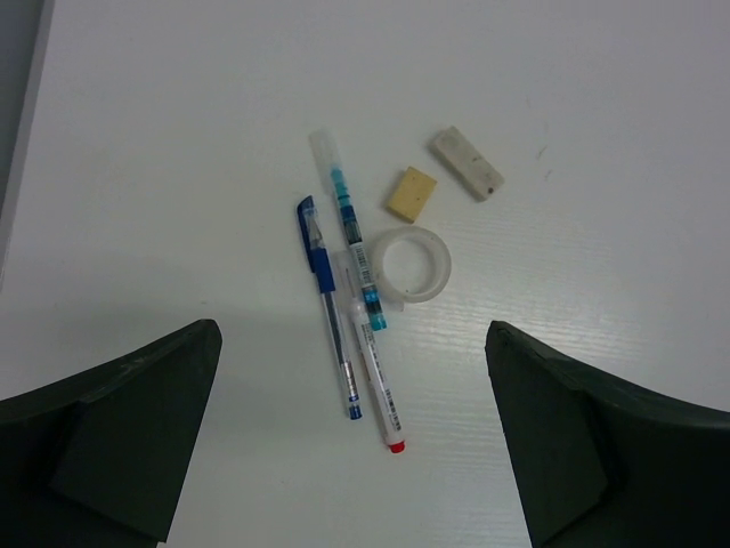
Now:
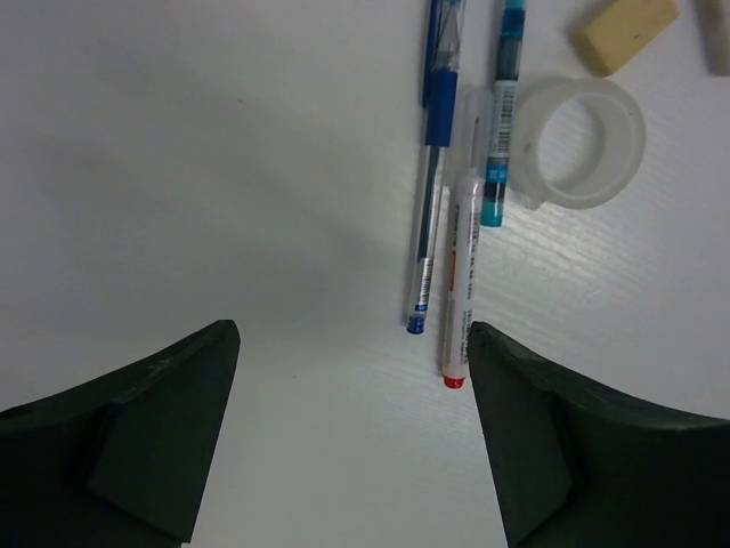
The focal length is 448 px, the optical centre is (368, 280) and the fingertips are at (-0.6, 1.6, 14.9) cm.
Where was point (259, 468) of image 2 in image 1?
out of view
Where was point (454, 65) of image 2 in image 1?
[322, 245]
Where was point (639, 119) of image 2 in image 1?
[439, 240]
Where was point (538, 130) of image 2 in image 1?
[381, 263]
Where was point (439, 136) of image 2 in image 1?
[327, 286]
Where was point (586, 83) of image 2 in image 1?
[402, 229]
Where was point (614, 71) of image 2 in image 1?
[414, 219]
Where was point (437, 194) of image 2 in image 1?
[339, 320]
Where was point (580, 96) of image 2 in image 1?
[400, 237]
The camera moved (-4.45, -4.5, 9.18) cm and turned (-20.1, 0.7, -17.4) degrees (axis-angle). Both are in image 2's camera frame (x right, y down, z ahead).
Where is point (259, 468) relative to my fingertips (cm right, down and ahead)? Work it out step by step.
In image 1: out of view, so can't triangulate
Depth ≈ 22.9 cm
Right of the camera = (x - centre x) · depth / focal length = (259 - 368) · 22.9 / 448 = -5.6 cm
Down from the camera = (y - centre y) · depth / focal length = (468 - 280) · 22.9 / 448 = 9.6 cm
Offset = (right, down, depth) - fingertips = (-5.6, 9.6, 22.9) - (-0.6, 1.6, 14.9) = (-5.0, 8.0, 8.0) cm
Between the fingers? no
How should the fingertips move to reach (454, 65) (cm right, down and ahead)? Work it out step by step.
In image 1: (322, 245)
Lens distortion: small
With the camera's turn undone = (322, 245) rotated by (20.1, -0.7, 17.4) degrees = (351, 63)
Parallax in x = 351 - 454 = -103 px
Pixels from centre = 351 - 368 = -17 px
Depth = (focal length · move right - pixels from centre · move ahead) / parallax = (448 · (-4.45) - (-17) · 9.18) / (-103) = (-1993.6 - (-156.06)) / (-103) = -1837.54 / (-103) = 17.8 cm
Right of the camera = (x - centre x) · depth / focal length = (454 - 368) · 17.8 / 448 = 3.4 cm
Down from the camera = (y - centre y) · depth / focal length = (65 - 280) · 17.8 / 448 = -8.5 cm
Offset = (right, down, depth) - fingertips = (3.4, -8.5, 17.8) - (-0.6, 1.6, 14.9) = (4.0, -10.1, 2.9) cm
Between the fingers? no
